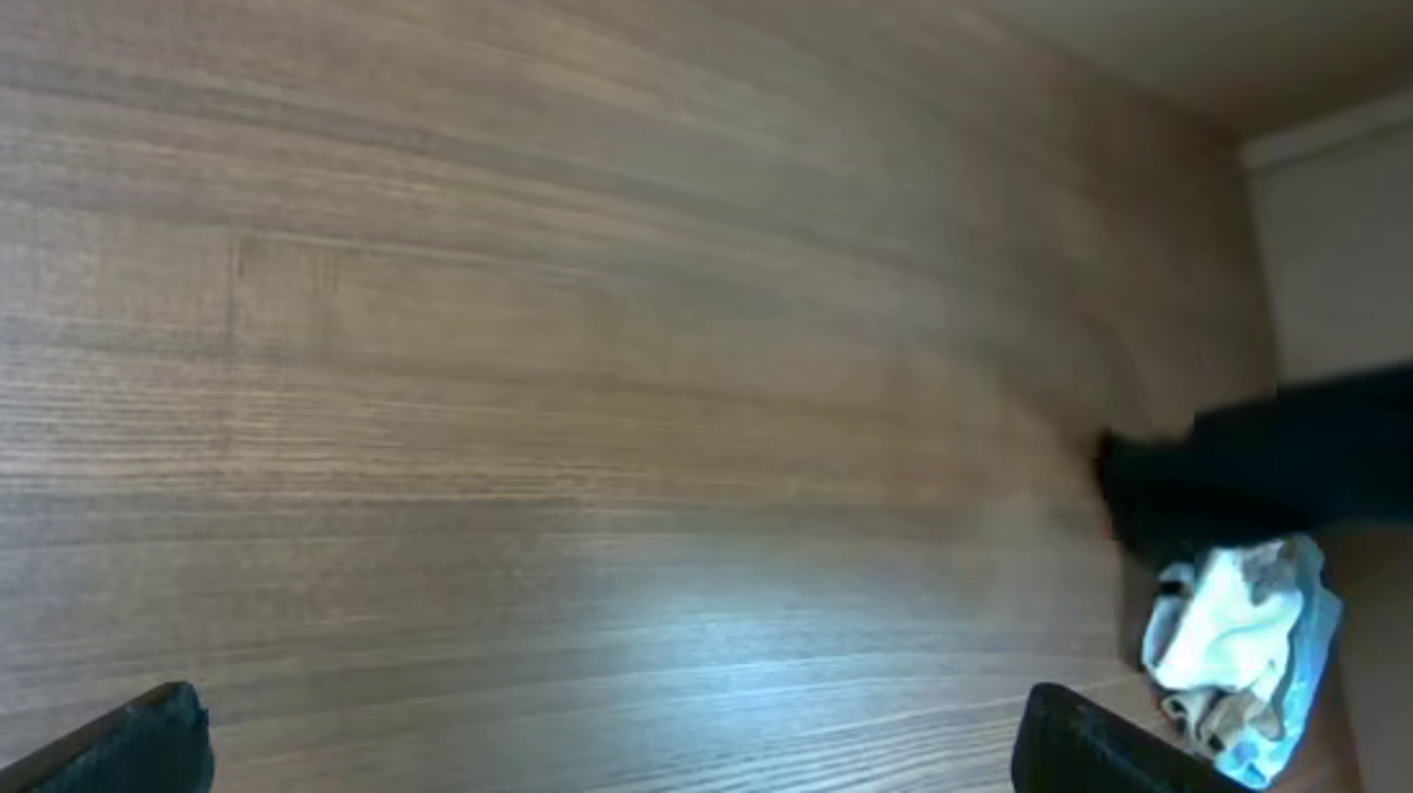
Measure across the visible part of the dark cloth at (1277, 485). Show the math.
True size ≈ 8.9 cm
Opposite edges: (1265, 399), (1285, 532)
Size in the image = √((1285 - 1265)² + (532 - 399)²) = 134 px
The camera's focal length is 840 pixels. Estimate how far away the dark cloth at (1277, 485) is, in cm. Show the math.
Distance from the camera = focal length × true size / size in the image = 840 × 8.9 / 134 = 55.8 cm
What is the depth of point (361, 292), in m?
0.35
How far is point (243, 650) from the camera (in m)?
0.30
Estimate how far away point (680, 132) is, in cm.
45.5
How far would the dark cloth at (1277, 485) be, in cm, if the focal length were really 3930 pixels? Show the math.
Distance from the camera = focal length × true size / size in the image = 3930 × 8.9 / 134 = 261.0 cm
